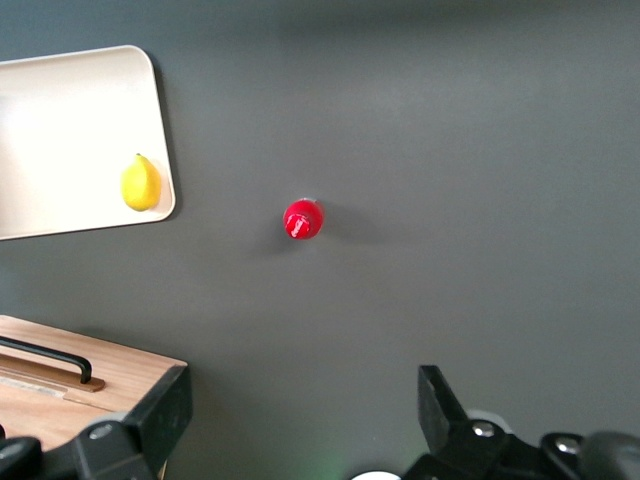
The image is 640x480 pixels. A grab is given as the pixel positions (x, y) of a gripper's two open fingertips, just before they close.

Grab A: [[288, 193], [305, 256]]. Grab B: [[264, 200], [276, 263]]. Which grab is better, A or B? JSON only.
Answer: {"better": "A", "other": "misses"}

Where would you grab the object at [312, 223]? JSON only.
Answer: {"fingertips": [[279, 213], [320, 236]]}

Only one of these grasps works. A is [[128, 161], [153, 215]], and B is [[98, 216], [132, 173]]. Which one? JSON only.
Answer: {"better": "A", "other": "finger_hits_object"}

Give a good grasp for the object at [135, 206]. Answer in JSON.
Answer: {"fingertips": [[118, 173], [173, 188]]}

